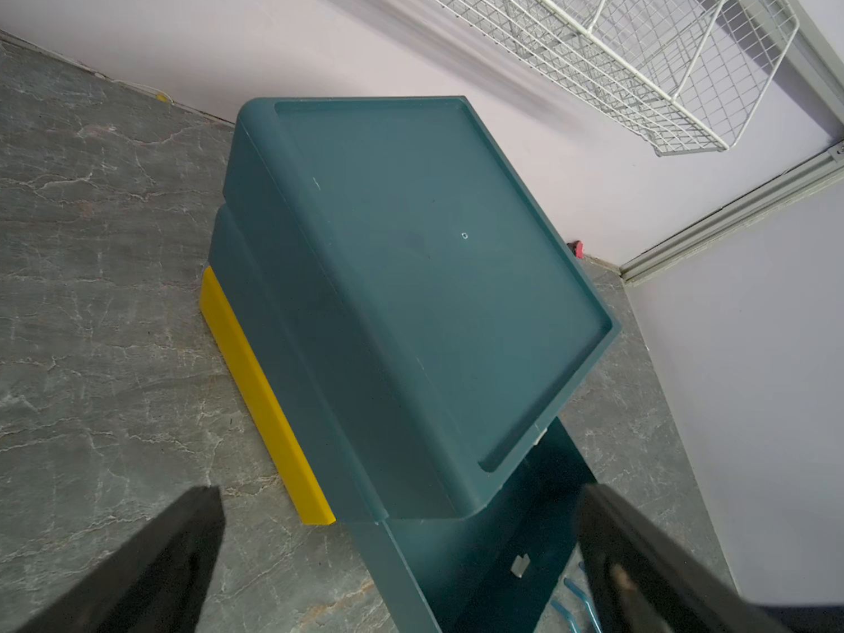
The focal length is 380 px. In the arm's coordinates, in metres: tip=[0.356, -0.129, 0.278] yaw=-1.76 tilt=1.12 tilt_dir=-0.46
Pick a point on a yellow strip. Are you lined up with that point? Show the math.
Yellow strip: at (307, 496)
Going straight down, the gripper lands at: (222, 539)
Offset right in the image: about 0.044 m
Offset up in the image: about 0.025 m
Image right, in the arm's axes = (cos(yaw), sin(yaw)) = (cos(-1.76), sin(-1.76)) = (-0.188, -0.982)
Image up, in the arm's axes = (-sin(yaw), cos(yaw)) = (0.982, -0.188)
Move = offset right * image right + offset up * image up = 0.044 * (-0.188, -0.982) + 0.025 * (0.982, -0.188) = (0.016, -0.048) m
New position = tip + move = (0.356, -0.129) + (0.016, -0.048) = (0.372, -0.177) m
Length of the move = sqrt(0.016^2 + (-0.048)^2) = 0.051 m
Lined up (within 0.02 m)? 0.051 >= 0.02, so no
